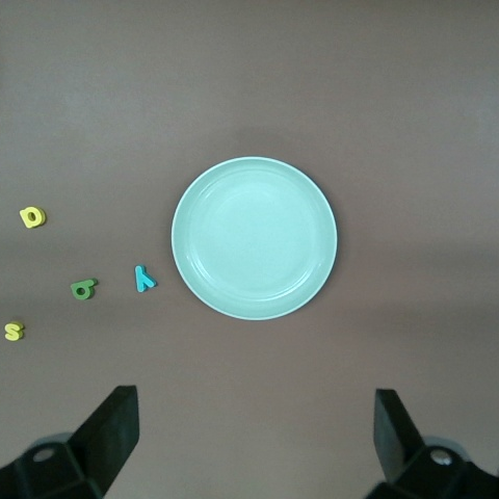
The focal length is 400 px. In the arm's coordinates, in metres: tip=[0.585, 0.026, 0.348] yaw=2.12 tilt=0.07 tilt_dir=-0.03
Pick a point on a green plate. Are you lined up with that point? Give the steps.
Green plate: at (255, 231)
Where the gripper would land: (285, 250)
Gap right in the image: about -0.038 m
Gap up in the image: about 0.024 m
Image right, in the arm's axes = (cos(yaw), sin(yaw)) = (cos(2.12), sin(2.12)) = (-0.522, 0.853)
Image up, in the arm's axes = (-sin(yaw), cos(yaw)) = (-0.853, -0.522)
Move = gap right * image right + gap up * image up = -0.038 * (-0.522, 0.853) + 0.024 * (-0.853, -0.522) = (-0.001, -0.045) m
Target = tip + move = (0.585, 0.026) + (-0.001, -0.045) = (0.584, -0.019) m
Length of the move = sqrt((-0.001)^2 + (-0.045)^2) = 0.045 m
Lined up (within 0.02 m)? 0.045 >= 0.02, so no
